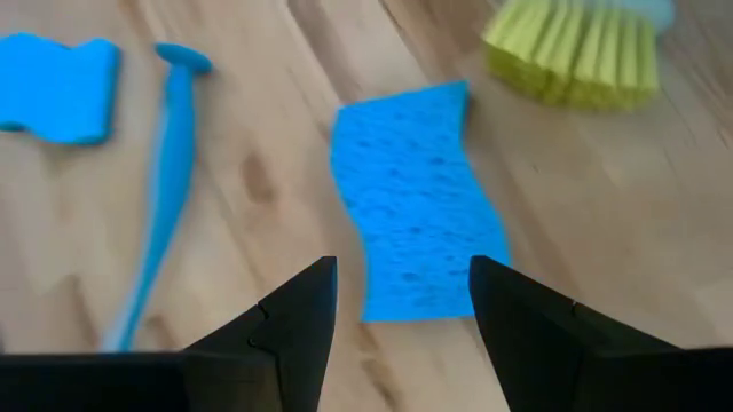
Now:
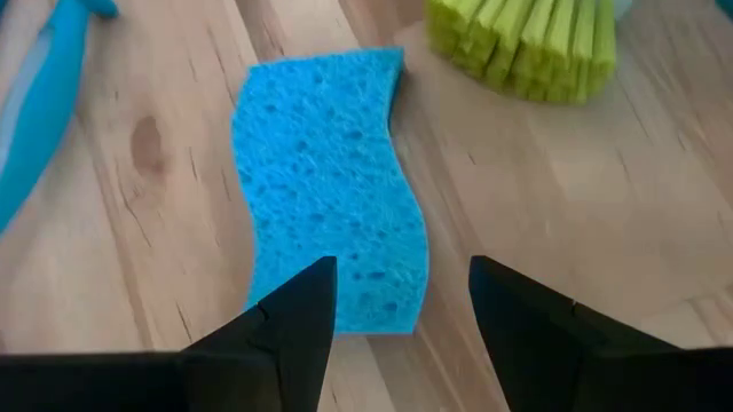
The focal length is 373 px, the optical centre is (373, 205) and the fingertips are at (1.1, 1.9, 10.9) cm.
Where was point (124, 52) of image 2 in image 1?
[222, 102]
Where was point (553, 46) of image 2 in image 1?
[602, 79]
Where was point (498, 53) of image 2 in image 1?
[553, 84]
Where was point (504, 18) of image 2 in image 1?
[558, 60]
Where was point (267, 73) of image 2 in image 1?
[353, 113]
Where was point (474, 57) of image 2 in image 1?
[532, 85]
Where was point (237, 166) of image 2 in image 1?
[340, 193]
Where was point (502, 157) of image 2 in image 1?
[561, 165]
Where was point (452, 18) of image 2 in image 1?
[512, 59]
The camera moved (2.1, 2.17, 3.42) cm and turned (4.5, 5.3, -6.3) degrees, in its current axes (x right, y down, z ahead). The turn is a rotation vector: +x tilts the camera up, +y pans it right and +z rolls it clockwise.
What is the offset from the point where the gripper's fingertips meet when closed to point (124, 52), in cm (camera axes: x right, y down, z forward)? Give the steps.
Match in image 1: (222, 102)
Lens distortion: small
With the camera's turn undone = (222, 102) rotated by (-4.5, -5.3, 6.3) degrees = (195, 111)
Parallax in x = 195 − 124 = 71 px
Pixels from centre = 195 − 373 = -178 px
Depth = (focal length × move right − pixels from centre × move ahead) ÷ parallax = (373 × 2.1 − (-178) × 3.42) ÷ 71 = (783.3 − (-608.76)) ÷ 71 = 1392.06 ÷ 71 = 19.6 cm
Right of the camera ≈ -13.3 cm
Down from the camera ≈ -8.2 cm
From the fingertips = (right, down, depth) − fingertips = (-13.3, -8.2, 19.6) − (1.1, 1.9, 10.9) = (-14.4, -10.1, 8.7) cm
Is that point where the fingertips would close? no
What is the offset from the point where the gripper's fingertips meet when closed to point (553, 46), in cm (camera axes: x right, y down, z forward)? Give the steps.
Match in image 1: (602, 79)
Lens distortion: small
With the camera's turn undone = (602, 79) rotated by (-4.5, -5.3, 6.3) degrees = (563, 138)
Parallax in y = 138 − 46 = 92 px
Pixels from centre = 138 − 205 = -67 px
Depth = (focal length × move down − pixels from centre × move ahead) ÷ parallax = (373 × 2.17 − (-67) × 3.42) ÷ 92 = (809.41 − (-229.14)) ÷ 92 = 1038.55 ÷ 92 = 11.3 cm
Right of the camera = (x − centre x) × depth ÷ focal length = (553 − 373) × 11.3 ÷ 373 = 5.5 cm
Down from the camera = (y − centre y) × depth ÷ focal length = (46 − 205) × 11.3 ÷ 373 = -4.8 cm
From the fingertips = (right, down, depth) − fingertips = (5.5, -4.8, 11.3) − (1.1, 1.9, 10.9) = (4.4, -6.7, 0.4) cm
Is that point where the fingertips would close? no
